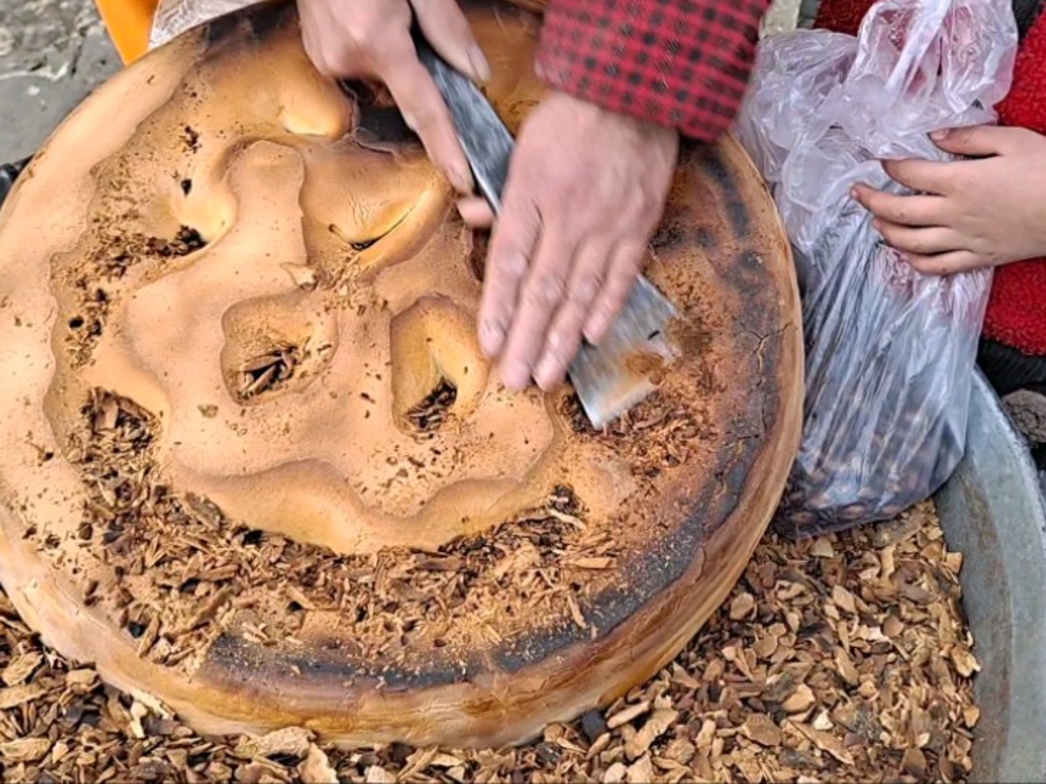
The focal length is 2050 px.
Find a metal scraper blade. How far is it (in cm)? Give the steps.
Location: (646, 304)
Endpoints: (417, 29), (648, 395)
Span in pixels = √((648 - 417)² + (395 - 29)²) = 433 px
Physical span ≈ 25.5 cm
Depth = focal length × physical span / span in pixels = 2050 × 25.5 / 433 = 120.7 cm
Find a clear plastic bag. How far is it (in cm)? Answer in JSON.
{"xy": [843, 258], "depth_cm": 134.9}
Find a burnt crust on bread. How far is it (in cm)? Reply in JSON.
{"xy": [314, 582], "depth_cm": 115.0}
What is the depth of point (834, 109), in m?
1.371
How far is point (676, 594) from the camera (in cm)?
114.8
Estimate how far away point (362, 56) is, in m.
1.244
